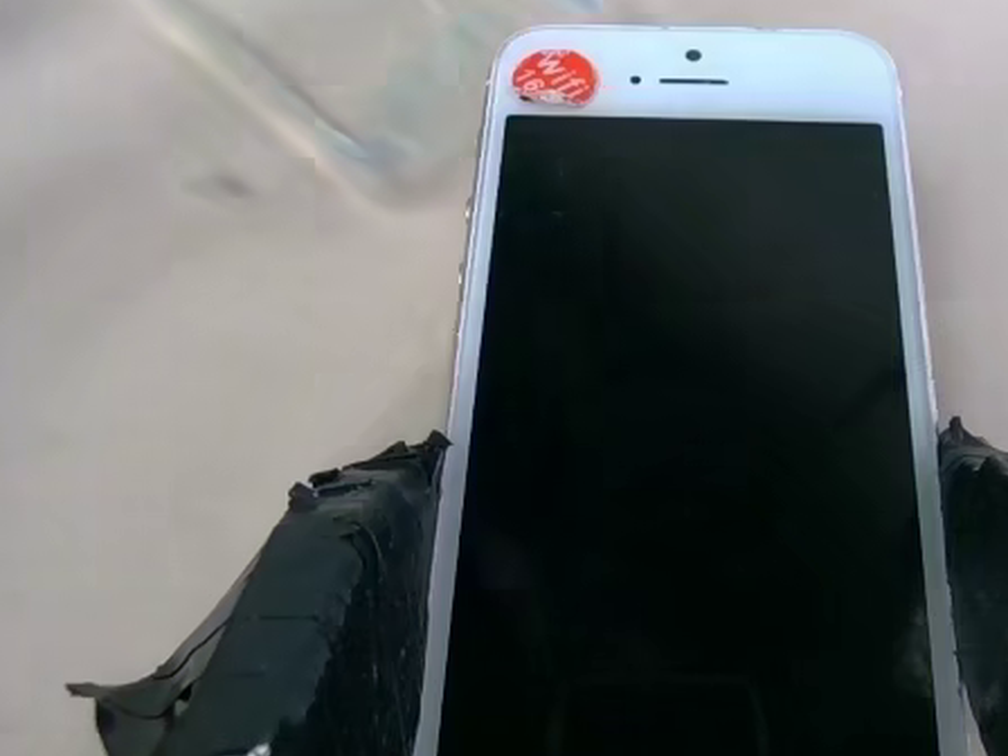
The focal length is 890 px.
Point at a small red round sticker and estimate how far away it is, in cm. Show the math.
Location: (554, 77)
Opposite edges: (509, 78), (597, 78)
Span in the image = 597 - 509 = 88 px
Physical span ≈ 1.3 cm
Distance = focal length · physical span / span in the image = 890 · 1.3 / 88 = 13.1 cm
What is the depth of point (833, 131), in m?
0.12
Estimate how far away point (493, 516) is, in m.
0.10
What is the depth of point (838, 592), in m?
0.09
